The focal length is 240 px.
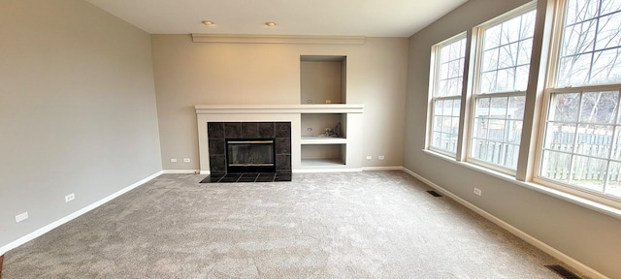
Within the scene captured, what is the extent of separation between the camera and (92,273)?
6.18 ft

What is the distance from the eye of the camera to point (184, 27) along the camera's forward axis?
4105 mm

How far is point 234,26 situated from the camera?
4062mm

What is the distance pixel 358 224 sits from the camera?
2686 millimetres

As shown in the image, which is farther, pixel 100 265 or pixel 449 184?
pixel 449 184

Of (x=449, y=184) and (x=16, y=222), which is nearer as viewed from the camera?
(x=16, y=222)

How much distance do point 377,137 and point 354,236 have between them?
9.76 ft

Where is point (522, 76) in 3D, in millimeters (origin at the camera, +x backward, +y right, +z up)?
(-2520, 2271, 681)

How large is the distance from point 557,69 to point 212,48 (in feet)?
16.3

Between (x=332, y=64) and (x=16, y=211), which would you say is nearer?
(x=16, y=211)

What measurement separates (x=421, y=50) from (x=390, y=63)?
64 cm

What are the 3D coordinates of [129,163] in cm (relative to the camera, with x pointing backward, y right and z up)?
(-385, -297, -39)

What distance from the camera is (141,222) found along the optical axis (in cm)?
274

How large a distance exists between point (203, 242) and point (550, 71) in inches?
147

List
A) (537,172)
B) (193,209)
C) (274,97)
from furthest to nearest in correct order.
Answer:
1. (274,97)
2. (193,209)
3. (537,172)

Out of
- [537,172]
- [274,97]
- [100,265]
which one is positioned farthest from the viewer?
[274,97]

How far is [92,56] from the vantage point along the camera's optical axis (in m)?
3.16

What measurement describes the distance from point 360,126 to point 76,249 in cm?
437

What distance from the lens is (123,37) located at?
3744mm

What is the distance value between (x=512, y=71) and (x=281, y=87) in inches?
141

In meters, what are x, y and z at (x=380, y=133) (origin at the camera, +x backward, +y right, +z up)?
(-5.02, 1.50, 0.13)

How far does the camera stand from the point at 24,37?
2.36 m

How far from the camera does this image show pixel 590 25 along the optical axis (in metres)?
1.97
